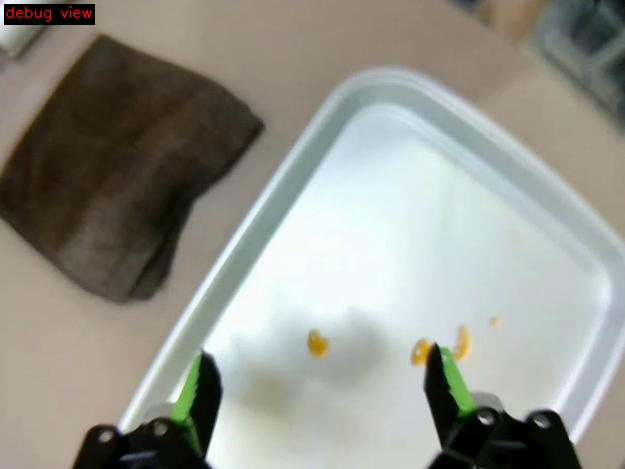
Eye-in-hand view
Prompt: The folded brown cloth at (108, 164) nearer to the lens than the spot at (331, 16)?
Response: yes

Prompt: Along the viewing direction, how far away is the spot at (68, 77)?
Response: Seen from the camera, the spot at (68, 77) lies at a depth of 23.9 centimeters.

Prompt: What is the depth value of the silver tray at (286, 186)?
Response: The silver tray at (286, 186) is at a depth of 22.9 centimeters.

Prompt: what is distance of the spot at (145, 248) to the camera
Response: The photo places the spot at (145, 248) at a depth of 21.8 centimeters.

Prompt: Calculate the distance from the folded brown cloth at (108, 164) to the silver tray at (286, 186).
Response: The silver tray at (286, 186) lies at a distance from the folded brown cloth at (108, 164) of about 12.3 centimeters.

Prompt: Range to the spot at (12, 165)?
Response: The camera is separated from the spot at (12, 165) by 22.3 centimeters.

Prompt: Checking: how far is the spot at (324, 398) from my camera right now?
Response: Measured from the camera, the spot at (324, 398) is 22.9 centimeters away.

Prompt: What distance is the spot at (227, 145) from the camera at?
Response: The depth of the spot at (227, 145) is 23.7 centimeters.

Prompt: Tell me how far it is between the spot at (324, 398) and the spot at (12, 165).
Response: Measured in 3D, the distance from the spot at (324, 398) to the spot at (12, 165) is 28.5 centimeters.

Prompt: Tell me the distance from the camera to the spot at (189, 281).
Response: The distance from the camera to the spot at (189, 281) comes out to 23.3 centimeters.

